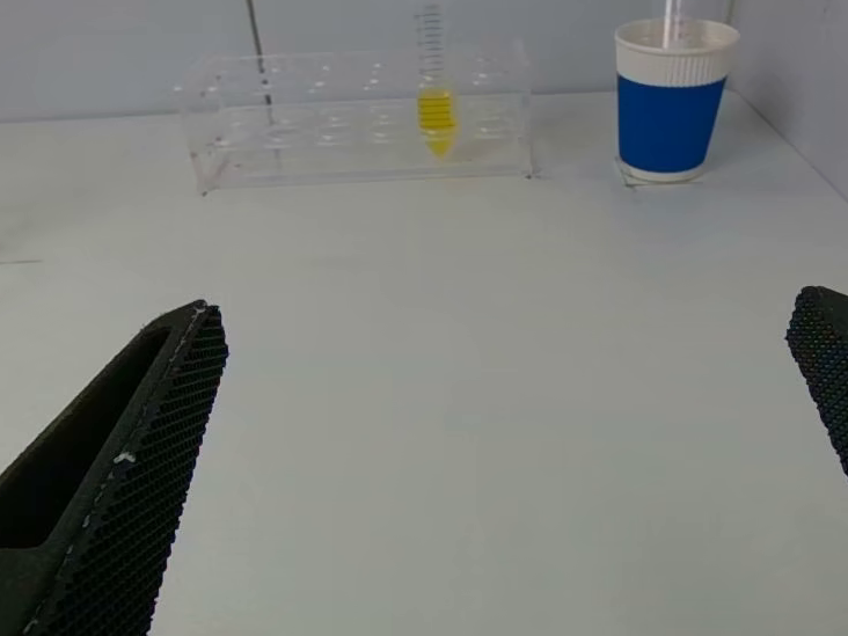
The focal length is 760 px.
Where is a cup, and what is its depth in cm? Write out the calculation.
Location: (672, 71)
Opposite edges: (677, 26), (677, 181)
Size in pixels = 181 - 26 = 155 px
Real size ~ 10.2 cm
Distance = focal length * real size / size in pixels = 760 * 10.2 / 155 = 50.0 cm
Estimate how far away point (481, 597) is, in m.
0.26
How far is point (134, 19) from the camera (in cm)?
62.9
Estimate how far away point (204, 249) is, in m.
0.47
